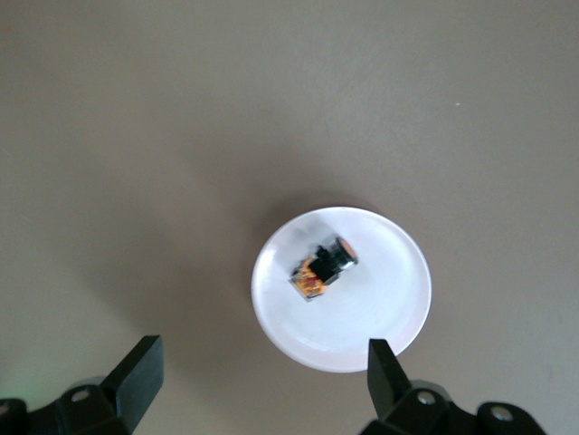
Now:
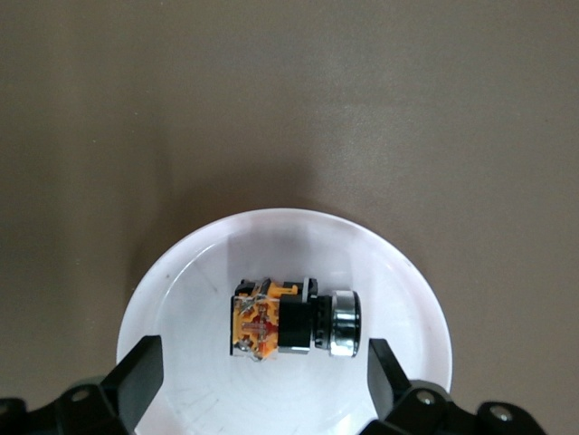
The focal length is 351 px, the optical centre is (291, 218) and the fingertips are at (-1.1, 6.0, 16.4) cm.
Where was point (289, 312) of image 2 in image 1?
[316, 266]
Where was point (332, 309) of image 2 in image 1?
[331, 252]
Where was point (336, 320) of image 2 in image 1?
[335, 257]
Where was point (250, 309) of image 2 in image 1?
[301, 278]
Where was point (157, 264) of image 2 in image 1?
[255, 290]
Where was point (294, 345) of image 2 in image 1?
[329, 278]
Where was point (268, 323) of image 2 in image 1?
[312, 277]
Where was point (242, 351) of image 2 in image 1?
[312, 297]
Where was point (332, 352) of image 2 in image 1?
[345, 269]
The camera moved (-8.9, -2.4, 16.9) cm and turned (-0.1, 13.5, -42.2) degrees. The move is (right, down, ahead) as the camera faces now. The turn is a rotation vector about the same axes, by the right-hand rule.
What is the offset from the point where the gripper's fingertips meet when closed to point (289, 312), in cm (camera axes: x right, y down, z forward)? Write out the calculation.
In image 1: (316, 266)
Lens distortion: small
Corrected for the turn = (316, 266) rotated by (0.1, -13.5, 42.2) degrees = (200, 241)
Disparity in x = 200 − 289 = -89 px
Pixels from centre = 200 − 291 = -91 px
Depth = (focal length × move right − pixels from centre × move ahead) / disparity = (351 × (-8.9) − (-91) × 16.9) / (-89) = (-3123.9 − (-1537.9)) / (-89) = -1586 / (-89) = 17.8 cm
Right of the camera = (x − centre x) × depth / focal length = (289 − 291) × 17.8 / 351 = -0.1 cm
Down from the camera = (y − centre y) × depth / focal length = (312 − 218) × 17.8 / 351 = 4.8 cm
Offset = (right, down, depth) − fingertips = (-0.1, 4.8, 17.8) − (-1.1, 6.0, 16.4) = (1.0, -1.2, 1.4) cm
Between the fingers? no
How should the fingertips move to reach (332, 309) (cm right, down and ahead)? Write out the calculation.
In image 1: (331, 252)
Lens distortion: small
Corrected for the turn = (331, 252) rotated by (0.1, -13.5, 42.2) degrees = (222, 241)
Disparity in x = 222 − 332 = -110 px
Pixels from centre = 222 − 291 = -69 px
Depth = (focal length × move right − pixels from centre × move ahead) / disparity = (351 × (-8.9) − (-69) × 16.9) / (-110) = (-3123.9 − (-1166.1)) / (-110) = -1957.8 / (-110) = 17.8 cm
Right of the camera = (x − centre x) × depth / focal length = (332 − 291) × 17.8 / 351 = 2.1 cm
Down from the camera = (y − centre y) × depth / focal length = (309 − 218) × 17.8 / 351 = 4.6 cm
Offset = (right, down, depth) − fingertips = (2.1, 4.6, 17.8) − (-1.1, 6.0, 16.4) = (3.2, -1.4, 1.4) cm
Between the fingers? maybe
